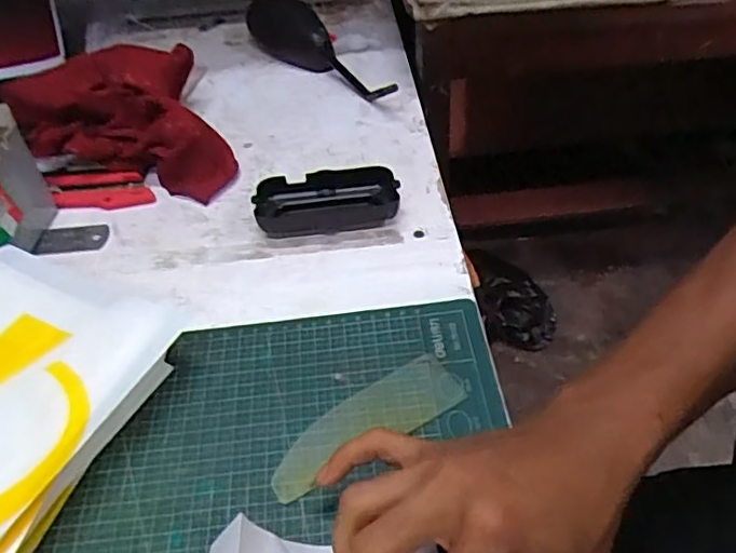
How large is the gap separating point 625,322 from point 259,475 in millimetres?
1175

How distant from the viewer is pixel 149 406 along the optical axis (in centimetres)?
40.2

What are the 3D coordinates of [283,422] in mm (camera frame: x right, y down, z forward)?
(-51, 88, 385)

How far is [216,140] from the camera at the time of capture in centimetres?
58.5

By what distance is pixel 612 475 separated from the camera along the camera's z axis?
0.942 feet

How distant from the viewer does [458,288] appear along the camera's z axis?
45.5 centimetres

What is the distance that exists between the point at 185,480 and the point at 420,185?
1.013 ft

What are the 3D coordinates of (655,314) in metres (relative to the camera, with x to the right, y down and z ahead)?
(0.165, 0.022, 0.366)

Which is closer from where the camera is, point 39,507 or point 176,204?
point 39,507

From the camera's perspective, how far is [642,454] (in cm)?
29.5

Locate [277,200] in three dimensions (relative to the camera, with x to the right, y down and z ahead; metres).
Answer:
(-0.075, -0.064, 0.532)

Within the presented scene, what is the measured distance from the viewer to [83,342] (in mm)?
401

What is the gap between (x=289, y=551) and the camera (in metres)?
0.313

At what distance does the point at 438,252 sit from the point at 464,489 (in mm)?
240

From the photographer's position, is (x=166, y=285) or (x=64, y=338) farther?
(x=166, y=285)

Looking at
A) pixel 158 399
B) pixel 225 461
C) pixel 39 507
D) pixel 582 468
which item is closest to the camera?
pixel 582 468

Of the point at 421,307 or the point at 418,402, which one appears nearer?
the point at 418,402

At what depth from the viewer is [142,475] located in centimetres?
36.7

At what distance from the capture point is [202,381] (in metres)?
0.413

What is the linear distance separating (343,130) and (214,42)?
334 mm

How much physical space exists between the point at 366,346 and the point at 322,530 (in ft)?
0.408

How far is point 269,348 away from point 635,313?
1.143m

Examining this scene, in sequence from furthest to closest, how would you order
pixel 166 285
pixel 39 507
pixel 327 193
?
pixel 327 193 > pixel 166 285 > pixel 39 507
